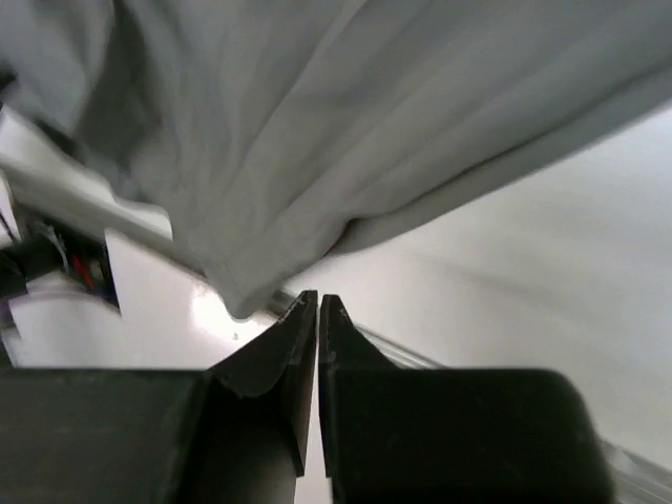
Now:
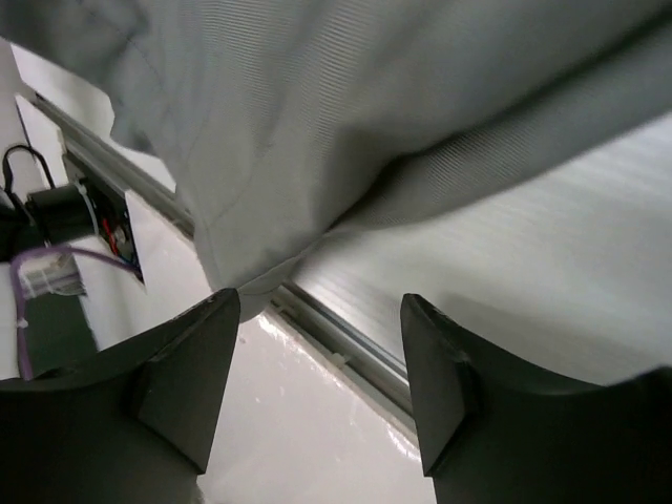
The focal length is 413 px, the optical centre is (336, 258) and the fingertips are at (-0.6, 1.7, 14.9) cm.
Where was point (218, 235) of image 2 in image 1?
[238, 265]
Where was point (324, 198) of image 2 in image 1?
[324, 243]
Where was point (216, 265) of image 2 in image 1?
[236, 284]
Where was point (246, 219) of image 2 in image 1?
[262, 255]
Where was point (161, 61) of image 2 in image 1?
[176, 148]
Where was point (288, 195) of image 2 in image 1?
[299, 242]
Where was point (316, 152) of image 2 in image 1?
[323, 222]
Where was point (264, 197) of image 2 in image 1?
[279, 242]
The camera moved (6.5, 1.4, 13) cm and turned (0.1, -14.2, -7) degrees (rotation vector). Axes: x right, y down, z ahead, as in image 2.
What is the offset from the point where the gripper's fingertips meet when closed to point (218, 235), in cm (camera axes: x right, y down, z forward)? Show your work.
In image 1: (238, 265)
Lens distortion: small
With the camera's turn undone = (238, 265) rotated by (-0.1, 14.2, 7) degrees = (342, 260)
Shift in x = 342 − 218 = 124 px
Pixels from centre = 342 − 336 = 6 px
Depth = (focal length × move right − pixels from centre × move ahead) / shift = (413 × 6.5 − 6 × 13) / 124 = (2684.5 − 78) / 124 = 2606.5 / 124 = 21.0 cm
Right of the camera = (x − centre x) × depth / focal length = (218 − 336) × 21.0 / 413 = -6.0 cm
Down from the camera = (y − centre y) × depth / focal length = (235 − 258) × 21.0 / 413 = -1.2 cm
From the fingertips = (right, down, depth) − fingertips = (-6.0, -1.2, 21.0) − (-0.6, 1.7, 14.9) = (-5.4, -2.9, 6.1) cm
Between the fingers? no
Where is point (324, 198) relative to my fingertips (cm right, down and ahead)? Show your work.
In image 1: (324, 243)
Lens distortion: small
With the camera's turn undone = (324, 243) rotated by (-0.1, 14.2, 7) degrees = (430, 248)
Shift in x = 430 − 324 = 106 px
Pixels from centre = 430 − 336 = 94 px
Depth = (focal length × move right − pixels from centre × move ahead) / shift = (413 × 6.5 − 94 × 13) / 106 = (2684.5 − 1222) / 106 = 1462.5 / 106 = 13.8 cm
Right of the camera = (x − centre x) × depth / focal length = (324 − 336) × 13.8 / 413 = -0.4 cm
Down from the camera = (y − centre y) × depth / focal length = (198 − 258) × 13.8 / 413 = -2.0 cm
From the fingertips = (right, down, depth) − fingertips = (-0.4, -2.0, 13.8) − (-0.6, 1.7, 14.9) = (0.2, -3.7, -1.1) cm
Between the fingers? no
